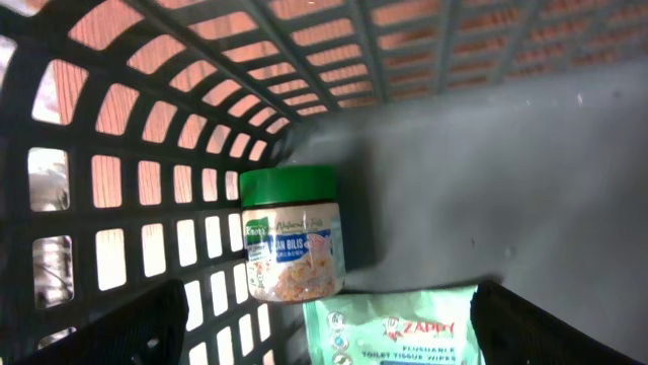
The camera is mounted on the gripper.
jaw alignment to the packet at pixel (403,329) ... 51 millimetres right, then 110 millimetres down
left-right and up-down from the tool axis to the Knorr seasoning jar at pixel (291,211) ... 21 millimetres left, then 31 millimetres down
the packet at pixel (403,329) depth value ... 217 millimetres
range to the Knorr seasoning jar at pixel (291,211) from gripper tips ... 107 millimetres
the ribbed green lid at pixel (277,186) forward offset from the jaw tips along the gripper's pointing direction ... 109 millimetres
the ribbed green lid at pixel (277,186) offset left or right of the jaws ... 29 millimetres left
